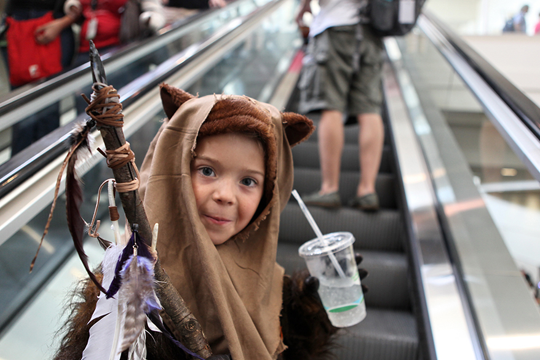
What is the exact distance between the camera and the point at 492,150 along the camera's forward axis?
2.58 meters

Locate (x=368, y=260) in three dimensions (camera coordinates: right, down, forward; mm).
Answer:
(486, 394, 2045)

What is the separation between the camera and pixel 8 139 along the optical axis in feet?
4.88

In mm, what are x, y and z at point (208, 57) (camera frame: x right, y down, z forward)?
(-377, -756, 2610)

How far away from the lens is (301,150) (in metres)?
3.22

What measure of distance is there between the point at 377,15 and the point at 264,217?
1.76m

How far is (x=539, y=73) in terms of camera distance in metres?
4.81

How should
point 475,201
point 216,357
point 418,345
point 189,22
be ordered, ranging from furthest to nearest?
1. point 189,22
2. point 475,201
3. point 418,345
4. point 216,357

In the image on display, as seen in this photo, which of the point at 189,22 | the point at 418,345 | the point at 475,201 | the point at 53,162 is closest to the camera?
the point at 53,162

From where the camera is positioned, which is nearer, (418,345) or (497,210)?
(418,345)

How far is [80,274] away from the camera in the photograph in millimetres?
1024

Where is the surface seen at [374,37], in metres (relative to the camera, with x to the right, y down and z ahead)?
(0.62, -0.84, 2.47)

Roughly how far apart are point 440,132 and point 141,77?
2.14 metres

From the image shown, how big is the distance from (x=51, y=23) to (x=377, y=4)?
1794mm

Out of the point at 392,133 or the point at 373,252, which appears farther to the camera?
the point at 392,133

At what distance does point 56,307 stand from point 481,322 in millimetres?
1448

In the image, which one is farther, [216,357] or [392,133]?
[392,133]

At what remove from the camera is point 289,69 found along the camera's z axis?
4969mm

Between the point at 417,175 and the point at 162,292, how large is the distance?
2153 millimetres

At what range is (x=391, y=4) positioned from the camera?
7.60 ft

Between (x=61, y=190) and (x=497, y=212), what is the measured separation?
91.5 inches

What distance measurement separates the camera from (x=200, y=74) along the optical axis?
242 centimetres

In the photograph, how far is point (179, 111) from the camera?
0.96 meters
